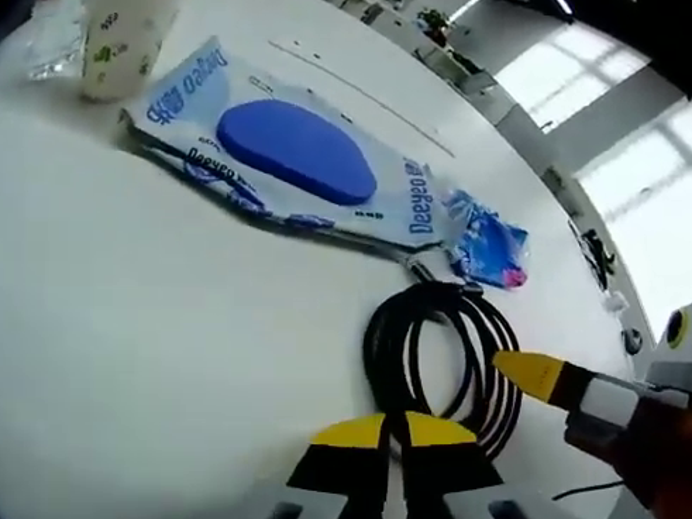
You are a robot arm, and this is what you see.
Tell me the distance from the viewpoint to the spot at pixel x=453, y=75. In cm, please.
About 257.5 centimeters.
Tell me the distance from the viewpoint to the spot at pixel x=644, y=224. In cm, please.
About 137.1 centimeters.
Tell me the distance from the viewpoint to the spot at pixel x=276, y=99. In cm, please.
About 18.4 centimeters.
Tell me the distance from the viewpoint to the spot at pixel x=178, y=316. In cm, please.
About 10.1 centimeters.
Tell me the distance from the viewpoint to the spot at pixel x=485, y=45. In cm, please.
About 352.7 centimeters.
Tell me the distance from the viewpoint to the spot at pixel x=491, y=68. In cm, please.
About 333.9 centimeters.
